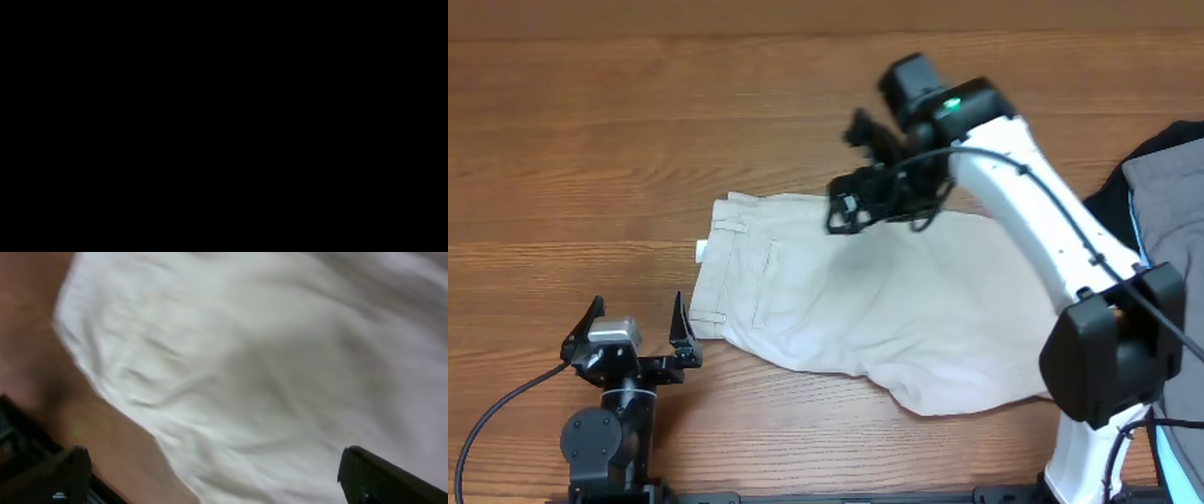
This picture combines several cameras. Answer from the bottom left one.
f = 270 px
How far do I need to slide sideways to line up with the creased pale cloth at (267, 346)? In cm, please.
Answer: right 4.1 cm
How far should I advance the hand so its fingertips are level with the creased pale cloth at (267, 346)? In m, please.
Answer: about 0.127 m
